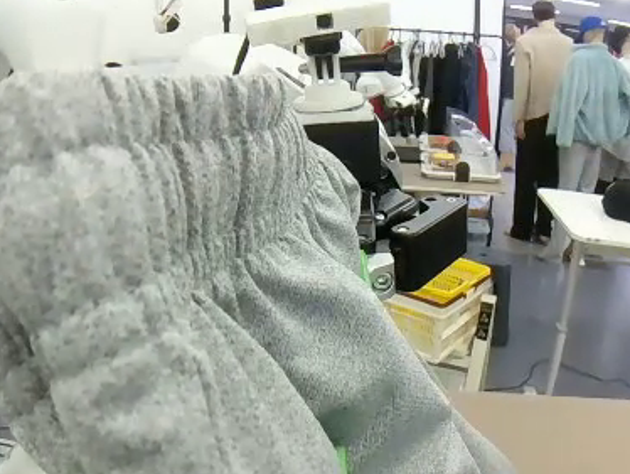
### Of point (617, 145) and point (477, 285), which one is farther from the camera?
point (617, 145)

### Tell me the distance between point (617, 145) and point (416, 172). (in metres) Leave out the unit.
2.13

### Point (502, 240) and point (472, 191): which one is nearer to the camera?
point (472, 191)

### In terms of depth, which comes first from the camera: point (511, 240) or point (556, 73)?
point (556, 73)

